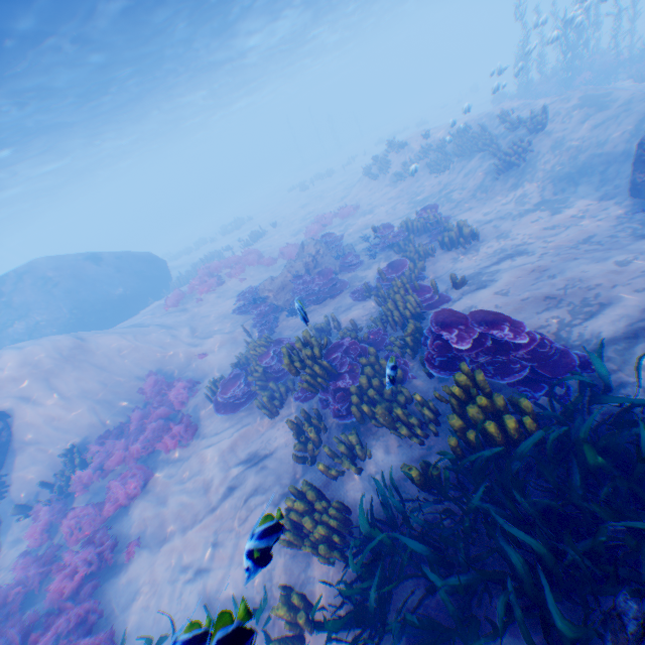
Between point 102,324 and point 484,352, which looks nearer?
point 484,352

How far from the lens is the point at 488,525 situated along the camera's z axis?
367cm

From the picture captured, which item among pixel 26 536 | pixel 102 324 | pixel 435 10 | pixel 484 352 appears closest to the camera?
pixel 484 352

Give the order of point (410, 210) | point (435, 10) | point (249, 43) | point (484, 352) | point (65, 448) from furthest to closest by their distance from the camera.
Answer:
1. point (435, 10)
2. point (249, 43)
3. point (410, 210)
4. point (65, 448)
5. point (484, 352)

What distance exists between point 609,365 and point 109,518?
11.8 meters

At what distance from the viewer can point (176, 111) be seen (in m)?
34.1

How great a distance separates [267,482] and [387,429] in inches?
122

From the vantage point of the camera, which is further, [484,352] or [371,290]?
[371,290]

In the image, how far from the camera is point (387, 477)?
5578mm

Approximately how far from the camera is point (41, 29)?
1202 centimetres

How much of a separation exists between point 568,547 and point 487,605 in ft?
3.86

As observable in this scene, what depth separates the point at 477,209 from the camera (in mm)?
13922

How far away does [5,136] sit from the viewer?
61.8 feet

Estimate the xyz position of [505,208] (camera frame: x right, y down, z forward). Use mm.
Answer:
(7303, -4567, 12875)

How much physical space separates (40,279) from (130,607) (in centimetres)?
2127

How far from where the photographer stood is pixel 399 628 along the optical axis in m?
3.79

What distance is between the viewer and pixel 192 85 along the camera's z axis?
2831 centimetres

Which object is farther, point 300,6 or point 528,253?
point 300,6

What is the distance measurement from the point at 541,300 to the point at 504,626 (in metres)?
5.59

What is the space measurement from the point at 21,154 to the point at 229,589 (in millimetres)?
30896

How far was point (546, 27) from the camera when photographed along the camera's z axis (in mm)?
72250

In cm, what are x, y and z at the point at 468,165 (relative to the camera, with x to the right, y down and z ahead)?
(759, -817, 1681)

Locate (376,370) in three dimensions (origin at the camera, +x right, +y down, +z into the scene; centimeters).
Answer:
(124, 110, 740)
